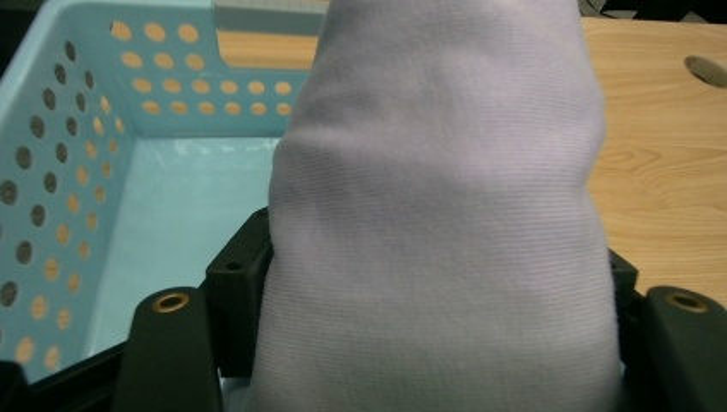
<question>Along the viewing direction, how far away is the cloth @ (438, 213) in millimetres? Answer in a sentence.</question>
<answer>The camera is separated from the cloth @ (438, 213) by 56 millimetres.</answer>
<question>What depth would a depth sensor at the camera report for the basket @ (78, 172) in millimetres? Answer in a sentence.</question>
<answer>The image puts the basket @ (78, 172) at a depth of 163 millimetres.</answer>
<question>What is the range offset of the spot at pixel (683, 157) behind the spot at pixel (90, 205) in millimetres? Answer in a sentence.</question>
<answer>Seen from the camera, the spot at pixel (683, 157) lies further off than the spot at pixel (90, 205) by about 128 millimetres.</answer>
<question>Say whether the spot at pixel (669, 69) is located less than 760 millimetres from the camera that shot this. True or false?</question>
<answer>True.</answer>
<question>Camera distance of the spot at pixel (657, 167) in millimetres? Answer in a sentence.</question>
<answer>The spot at pixel (657, 167) sits 287 millimetres from the camera.</answer>
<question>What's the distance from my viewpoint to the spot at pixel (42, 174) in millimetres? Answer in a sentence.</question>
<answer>Along the camera's viewing axis, the spot at pixel (42, 174) is 140 millimetres out.</answer>
